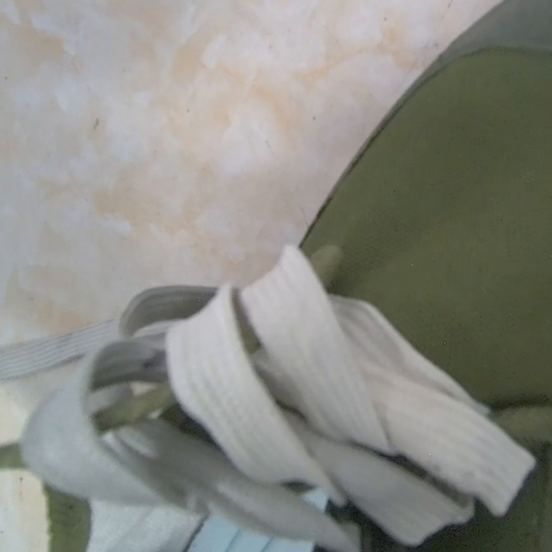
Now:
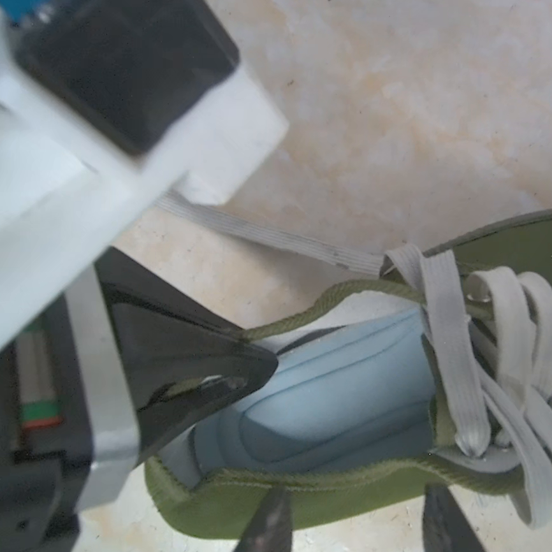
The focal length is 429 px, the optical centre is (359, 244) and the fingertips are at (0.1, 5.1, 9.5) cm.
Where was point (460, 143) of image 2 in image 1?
[337, 70]
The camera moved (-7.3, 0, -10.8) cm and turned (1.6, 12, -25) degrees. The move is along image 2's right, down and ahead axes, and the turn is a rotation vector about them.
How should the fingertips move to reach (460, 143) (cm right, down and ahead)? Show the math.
Same point in image 1: (337, 70)
Lens distortion: small
Without the rotation = (337, 70) rotated by (-1.6, -12, 25) degrees = (323, 69)
Parallax in x = 323 - 460 = -137 px
Pixels from centre = 323 - 359 = -36 px
Depth = (focal length × move right - pixels from centre × move ahead) / parallax = (429 × (-7.3) - (-36) × (-10.8)) / (-137) = (-3131.7 - 388.8) / (-137) = -3520.5 / (-137) = 25.7 cm
Right of the camera ≈ 6.0 cm
Down from the camera ≈ -5.6 cm
From the fingertips = (right, down, depth) - fingertips = (6.0, -5.6, 25.7) - (0.1, 5.1, 9.5) = (5.9, -10.7, 16.2) cm
Between the fingers? no
